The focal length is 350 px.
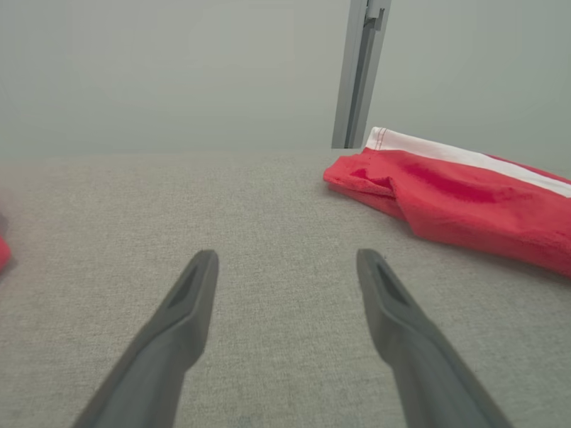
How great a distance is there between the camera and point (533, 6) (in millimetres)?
636

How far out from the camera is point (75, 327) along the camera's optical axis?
0.610 feet

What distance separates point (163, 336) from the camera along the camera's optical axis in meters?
0.074

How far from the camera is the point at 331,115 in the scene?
0.700 m

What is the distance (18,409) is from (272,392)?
0.116 metres

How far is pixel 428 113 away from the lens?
73.1 centimetres

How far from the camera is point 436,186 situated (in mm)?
290

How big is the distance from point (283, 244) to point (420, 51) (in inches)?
23.06

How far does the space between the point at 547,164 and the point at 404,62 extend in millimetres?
340

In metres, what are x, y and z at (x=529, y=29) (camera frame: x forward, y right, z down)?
(0.656, 0.468, -0.355)

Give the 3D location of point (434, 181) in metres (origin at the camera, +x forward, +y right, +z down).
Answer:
(0.294, 0.127, -0.028)

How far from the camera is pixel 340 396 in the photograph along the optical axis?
0.536 ft

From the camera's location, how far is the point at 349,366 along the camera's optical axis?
0.576ft

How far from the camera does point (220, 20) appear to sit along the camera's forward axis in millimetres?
582

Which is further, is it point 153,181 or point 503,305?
point 153,181

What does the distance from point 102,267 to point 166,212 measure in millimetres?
72

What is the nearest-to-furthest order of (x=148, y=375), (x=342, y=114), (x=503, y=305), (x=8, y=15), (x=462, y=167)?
(x=148, y=375) → (x=503, y=305) → (x=462, y=167) → (x=8, y=15) → (x=342, y=114)

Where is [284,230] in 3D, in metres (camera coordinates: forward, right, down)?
(0.266, 0.000, 0.013)

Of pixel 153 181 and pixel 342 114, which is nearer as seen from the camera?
pixel 153 181

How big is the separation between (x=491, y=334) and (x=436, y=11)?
631 mm

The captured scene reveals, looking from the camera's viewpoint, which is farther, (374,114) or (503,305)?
(374,114)

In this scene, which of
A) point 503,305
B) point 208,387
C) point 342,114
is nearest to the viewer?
point 208,387

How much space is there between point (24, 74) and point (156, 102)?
0.208 meters
